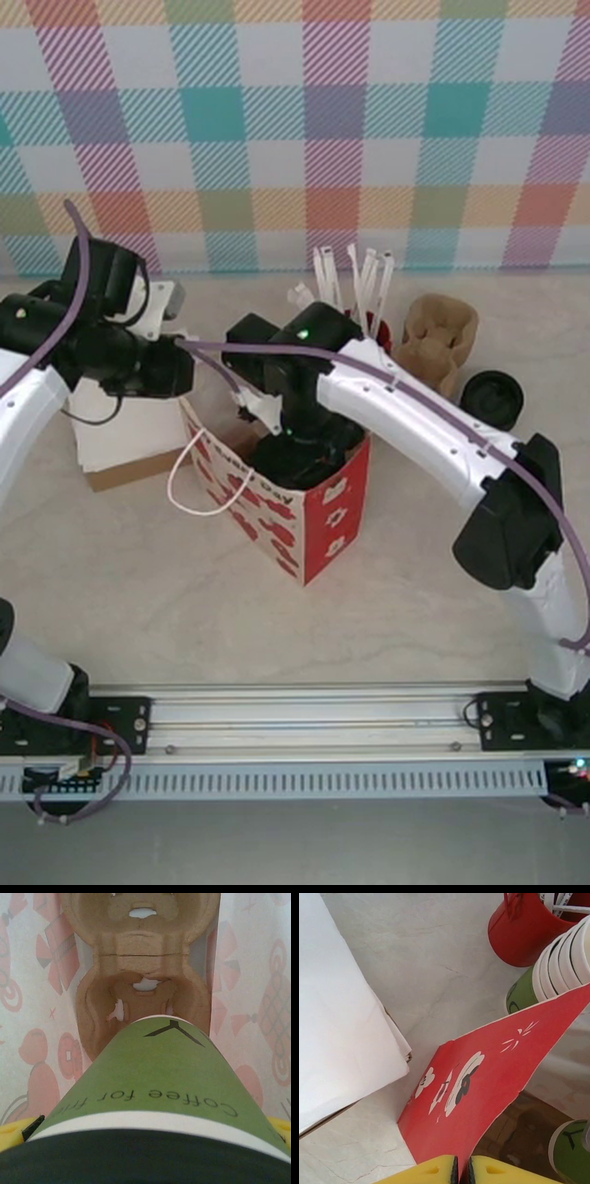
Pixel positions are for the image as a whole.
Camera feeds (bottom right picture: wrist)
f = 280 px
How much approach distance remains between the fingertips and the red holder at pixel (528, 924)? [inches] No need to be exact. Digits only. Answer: 11
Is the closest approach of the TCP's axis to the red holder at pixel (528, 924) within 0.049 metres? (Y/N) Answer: N
